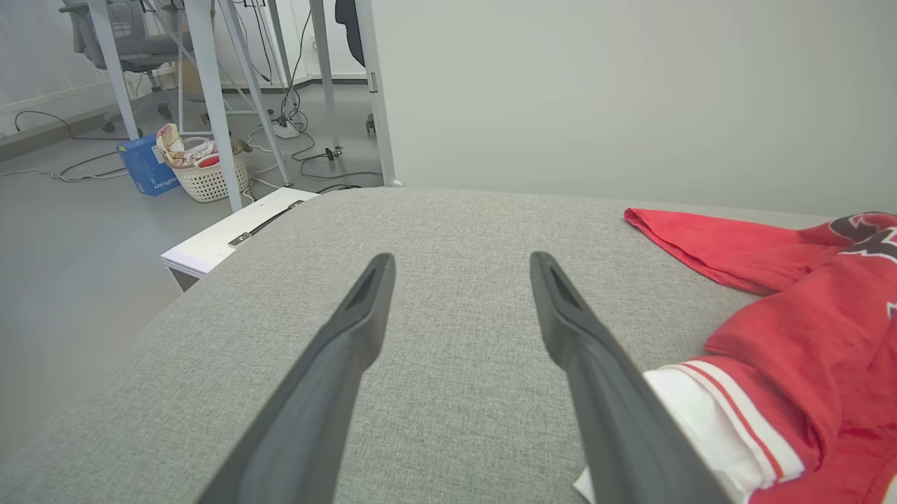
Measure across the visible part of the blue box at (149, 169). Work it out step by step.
Physical span ≈ 20.8 cm
Opposite edges: (134, 140), (161, 192)
Span in pixels = √((161 - 134)² + (192 - 140)²) = 59 px
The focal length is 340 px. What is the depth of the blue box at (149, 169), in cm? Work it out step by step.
Distance from the camera = focal length · physical span / span in pixels = 340 · 20.8 / 59 = 119.9 cm
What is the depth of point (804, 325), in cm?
17.3
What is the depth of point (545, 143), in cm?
59.5
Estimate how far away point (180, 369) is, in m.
0.226
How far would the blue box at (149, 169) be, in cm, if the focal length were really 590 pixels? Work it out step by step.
Distance from the camera = focal length · physical span / span in pixels = 590 · 20.8 / 59 = 208.0 cm
